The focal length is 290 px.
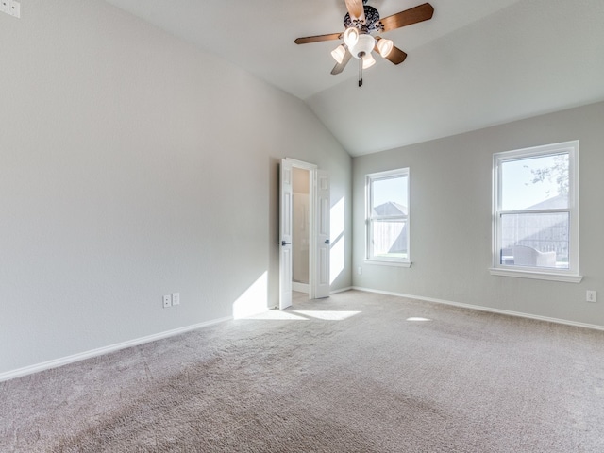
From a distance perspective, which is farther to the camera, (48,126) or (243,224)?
(243,224)

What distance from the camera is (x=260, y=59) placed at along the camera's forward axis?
350 centimetres

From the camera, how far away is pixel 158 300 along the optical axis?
2988 millimetres

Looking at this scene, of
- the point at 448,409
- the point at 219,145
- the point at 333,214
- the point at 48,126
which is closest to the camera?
the point at 448,409

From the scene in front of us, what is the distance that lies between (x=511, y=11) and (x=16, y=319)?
4.92 m

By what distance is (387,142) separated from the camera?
16.0ft

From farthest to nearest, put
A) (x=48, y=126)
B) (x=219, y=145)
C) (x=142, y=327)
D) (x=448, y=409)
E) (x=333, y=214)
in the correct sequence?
1. (x=333, y=214)
2. (x=219, y=145)
3. (x=142, y=327)
4. (x=48, y=126)
5. (x=448, y=409)

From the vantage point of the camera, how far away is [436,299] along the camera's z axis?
445cm

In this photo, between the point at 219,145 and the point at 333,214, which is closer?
the point at 219,145

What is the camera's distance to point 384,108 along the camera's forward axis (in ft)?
13.8

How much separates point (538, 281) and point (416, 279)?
5.02 feet

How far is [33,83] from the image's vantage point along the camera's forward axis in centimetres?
231

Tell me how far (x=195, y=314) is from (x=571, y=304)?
4.34 meters

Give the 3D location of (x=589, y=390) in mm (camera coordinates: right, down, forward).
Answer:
(2027, 1155, 2051)

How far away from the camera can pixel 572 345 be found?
281 centimetres

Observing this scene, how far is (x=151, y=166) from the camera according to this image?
2.94 metres

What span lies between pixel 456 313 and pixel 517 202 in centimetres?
168

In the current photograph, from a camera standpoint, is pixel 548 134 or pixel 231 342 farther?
pixel 548 134

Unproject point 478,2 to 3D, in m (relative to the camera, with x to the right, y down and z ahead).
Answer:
(1.57, -1.99, 2.58)

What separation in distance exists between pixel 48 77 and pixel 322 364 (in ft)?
10.7

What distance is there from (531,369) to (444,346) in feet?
2.19

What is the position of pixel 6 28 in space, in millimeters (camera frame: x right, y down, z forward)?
(-2244, -1500, 2205)

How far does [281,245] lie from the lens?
4074mm
